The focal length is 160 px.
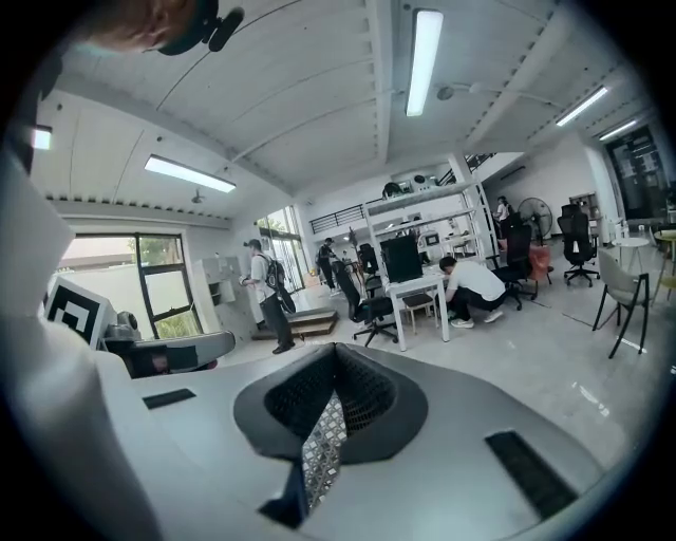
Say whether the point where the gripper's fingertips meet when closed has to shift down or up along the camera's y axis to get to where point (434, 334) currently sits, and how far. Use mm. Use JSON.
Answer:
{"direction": "down", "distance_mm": 746}

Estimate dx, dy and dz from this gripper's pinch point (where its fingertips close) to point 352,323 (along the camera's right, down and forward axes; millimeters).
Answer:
(255, 940, 2608)

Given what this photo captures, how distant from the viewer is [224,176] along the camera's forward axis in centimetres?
193.2

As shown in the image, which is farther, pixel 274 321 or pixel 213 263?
pixel 213 263

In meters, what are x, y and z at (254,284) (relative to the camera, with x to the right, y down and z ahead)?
(-1.242, 0.254, 2.191)

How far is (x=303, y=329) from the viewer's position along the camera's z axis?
2.78 metres

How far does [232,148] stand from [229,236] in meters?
2.48

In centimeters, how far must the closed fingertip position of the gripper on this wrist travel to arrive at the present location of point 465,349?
183.6

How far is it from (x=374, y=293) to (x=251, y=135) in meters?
2.61

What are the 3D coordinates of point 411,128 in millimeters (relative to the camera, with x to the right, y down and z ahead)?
(1112, -2115, 1837)

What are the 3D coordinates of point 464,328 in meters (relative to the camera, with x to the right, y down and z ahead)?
(1.487, 0.715, 1.529)

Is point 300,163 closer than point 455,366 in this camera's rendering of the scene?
No

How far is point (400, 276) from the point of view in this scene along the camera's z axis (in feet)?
5.31

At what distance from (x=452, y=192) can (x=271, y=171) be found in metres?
3.09

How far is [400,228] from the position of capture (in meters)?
2.15

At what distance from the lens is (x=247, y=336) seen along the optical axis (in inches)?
113.72

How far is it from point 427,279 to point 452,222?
14.928 ft

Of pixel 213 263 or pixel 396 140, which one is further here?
pixel 213 263

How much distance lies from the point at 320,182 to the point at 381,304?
8.377 feet

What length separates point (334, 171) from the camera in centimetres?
281.8

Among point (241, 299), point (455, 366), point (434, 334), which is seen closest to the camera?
point (455, 366)

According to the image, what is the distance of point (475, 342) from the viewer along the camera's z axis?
122.4 centimetres

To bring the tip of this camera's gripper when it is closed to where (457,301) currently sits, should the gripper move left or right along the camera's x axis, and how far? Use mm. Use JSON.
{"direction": "right", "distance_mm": 1392}

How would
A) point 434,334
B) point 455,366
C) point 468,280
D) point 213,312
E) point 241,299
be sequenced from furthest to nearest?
1. point 241,299
2. point 213,312
3. point 434,334
4. point 468,280
5. point 455,366

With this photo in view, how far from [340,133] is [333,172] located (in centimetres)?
102.3

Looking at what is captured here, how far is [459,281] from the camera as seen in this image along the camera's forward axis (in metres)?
1.51

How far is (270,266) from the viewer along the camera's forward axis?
92.65 inches
